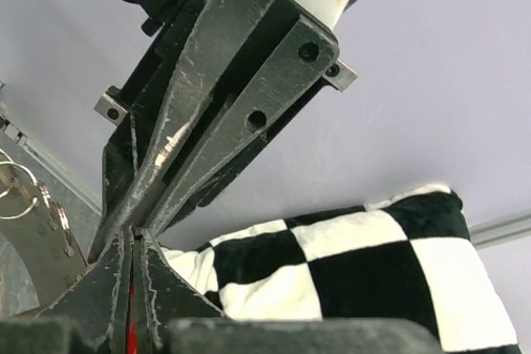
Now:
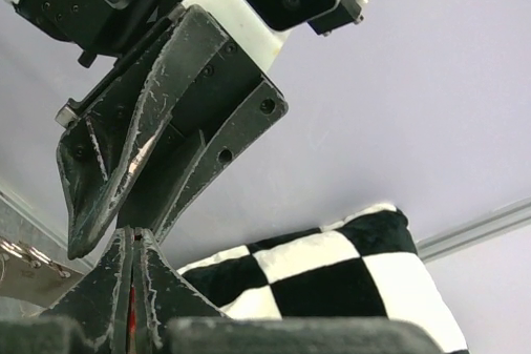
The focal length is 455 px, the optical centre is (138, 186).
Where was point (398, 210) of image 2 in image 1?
[452, 192]
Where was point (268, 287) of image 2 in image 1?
[305, 265]
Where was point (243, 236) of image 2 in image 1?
[282, 210]
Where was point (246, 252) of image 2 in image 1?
[283, 227]
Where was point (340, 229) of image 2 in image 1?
[387, 209]
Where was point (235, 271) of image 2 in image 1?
[271, 246]
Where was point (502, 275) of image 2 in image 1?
out of view
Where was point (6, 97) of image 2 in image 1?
[44, 54]
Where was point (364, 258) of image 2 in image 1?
[412, 242]
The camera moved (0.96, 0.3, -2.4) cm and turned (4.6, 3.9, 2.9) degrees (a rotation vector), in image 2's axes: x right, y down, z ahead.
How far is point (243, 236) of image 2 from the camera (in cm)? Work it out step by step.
Same point in image 1: (282, 210)
Lens distortion: small
Corrected for the turn = (282, 210) rotated by (-4.6, -3.9, -2.9) degrees = (251, 240)
Shift in x = 251 - 243 = 8 px, too small to triangulate
Depth ≈ 89.1 cm
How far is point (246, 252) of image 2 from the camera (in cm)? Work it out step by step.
Same point in image 1: (283, 227)
Lens distortion: small
Corrected for the turn = (283, 227) rotated by (-4.6, -3.9, -2.9) degrees = (254, 256)
Shift in x = 254 - 246 = 8 px, too small to triangulate
Depth ≈ 84.2 cm
